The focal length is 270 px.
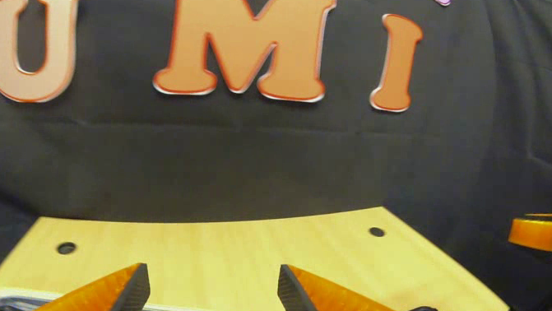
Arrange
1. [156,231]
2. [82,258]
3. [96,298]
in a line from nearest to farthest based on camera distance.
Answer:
[96,298]
[82,258]
[156,231]

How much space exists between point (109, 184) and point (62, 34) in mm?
408

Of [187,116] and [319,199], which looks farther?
[319,199]

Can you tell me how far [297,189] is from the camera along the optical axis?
2.270 ft

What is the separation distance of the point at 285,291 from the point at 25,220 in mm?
782

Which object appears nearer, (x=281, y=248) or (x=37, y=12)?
(x=37, y=12)

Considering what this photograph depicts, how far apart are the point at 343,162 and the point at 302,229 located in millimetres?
240

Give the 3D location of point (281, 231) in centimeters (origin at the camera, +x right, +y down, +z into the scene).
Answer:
(2.3, 23.8, 70.5)

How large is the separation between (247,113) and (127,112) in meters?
0.26

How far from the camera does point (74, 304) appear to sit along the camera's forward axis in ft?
0.23

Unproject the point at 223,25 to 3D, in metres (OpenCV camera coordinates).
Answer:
(-0.087, -0.285, 0.442)

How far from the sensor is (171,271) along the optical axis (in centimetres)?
48.1

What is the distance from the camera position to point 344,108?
24.36 inches

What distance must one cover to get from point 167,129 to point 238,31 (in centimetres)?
27.5

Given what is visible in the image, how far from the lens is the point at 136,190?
1.822 feet

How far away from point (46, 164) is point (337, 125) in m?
0.73

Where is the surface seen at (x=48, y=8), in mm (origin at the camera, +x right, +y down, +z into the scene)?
(-425, -348, 294)

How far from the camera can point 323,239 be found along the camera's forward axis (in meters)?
0.69

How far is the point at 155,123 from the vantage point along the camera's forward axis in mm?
505

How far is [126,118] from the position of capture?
1.571 feet

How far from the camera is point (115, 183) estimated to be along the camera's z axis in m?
0.53

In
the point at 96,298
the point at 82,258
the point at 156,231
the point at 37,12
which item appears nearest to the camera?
the point at 96,298

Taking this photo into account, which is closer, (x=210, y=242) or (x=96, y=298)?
(x=96, y=298)
